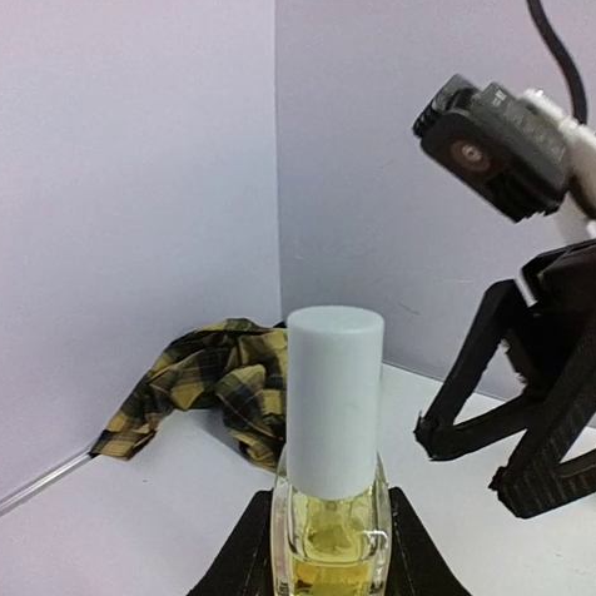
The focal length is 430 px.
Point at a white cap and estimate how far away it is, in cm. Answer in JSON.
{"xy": [333, 339], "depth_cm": 6.5}
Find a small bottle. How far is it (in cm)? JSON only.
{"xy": [331, 515], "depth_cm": 6.9}
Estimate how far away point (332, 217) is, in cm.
81.0
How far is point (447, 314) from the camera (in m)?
0.739
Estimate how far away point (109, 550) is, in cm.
40.6
